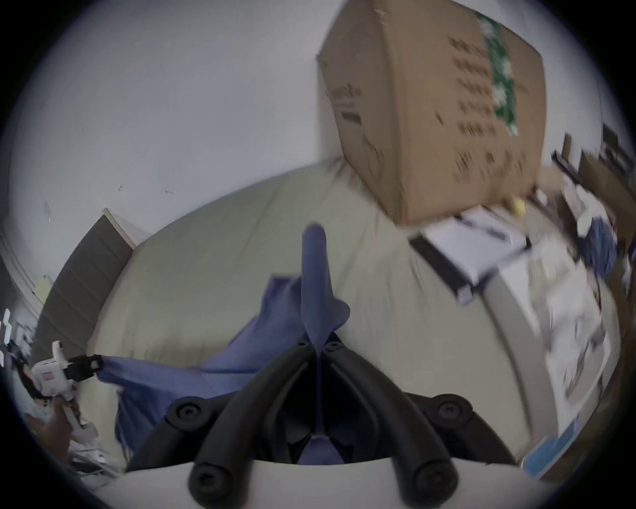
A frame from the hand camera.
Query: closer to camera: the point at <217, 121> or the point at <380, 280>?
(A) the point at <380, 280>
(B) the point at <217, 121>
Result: (A) the point at <380, 280>
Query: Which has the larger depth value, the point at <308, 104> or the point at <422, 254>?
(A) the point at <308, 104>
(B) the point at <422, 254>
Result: (A) the point at <308, 104>
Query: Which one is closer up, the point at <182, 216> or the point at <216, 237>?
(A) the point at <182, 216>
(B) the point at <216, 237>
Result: (B) the point at <216, 237>
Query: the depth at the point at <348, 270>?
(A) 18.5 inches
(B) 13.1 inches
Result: (B) 13.1 inches
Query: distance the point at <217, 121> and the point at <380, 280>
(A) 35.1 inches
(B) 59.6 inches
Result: (A) 35.1 inches
